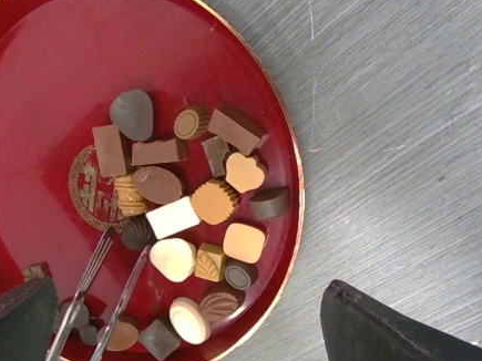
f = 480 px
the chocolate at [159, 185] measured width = 35 mm.
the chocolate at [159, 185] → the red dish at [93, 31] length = 119 mm.
